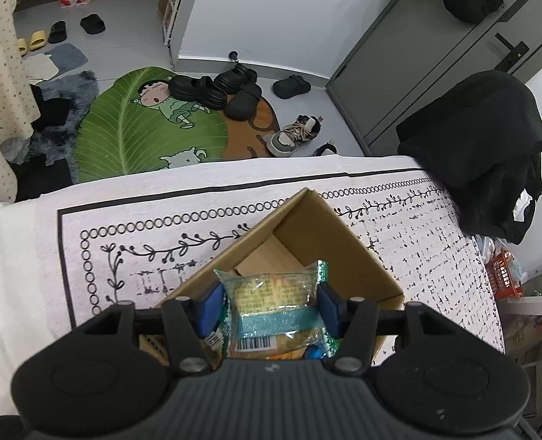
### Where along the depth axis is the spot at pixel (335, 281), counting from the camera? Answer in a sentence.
In camera coordinates, the spot at pixel (335, 281) has a depth of 11.4in.

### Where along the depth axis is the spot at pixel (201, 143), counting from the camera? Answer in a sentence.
In camera coordinates, the spot at pixel (201, 143) has a depth of 34.9in.

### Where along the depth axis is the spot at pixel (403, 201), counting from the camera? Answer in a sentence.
In camera coordinates, the spot at pixel (403, 201) has a depth of 17.8in.

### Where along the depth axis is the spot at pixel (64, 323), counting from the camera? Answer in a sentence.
In camera coordinates, the spot at pixel (64, 323) has a depth of 7.0in.

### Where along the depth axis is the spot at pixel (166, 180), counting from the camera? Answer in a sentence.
In camera coordinates, the spot at pixel (166, 180) has a depth of 11.3in.

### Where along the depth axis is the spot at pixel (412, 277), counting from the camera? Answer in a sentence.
In camera coordinates, the spot at pixel (412, 277) has a depth of 14.9in.

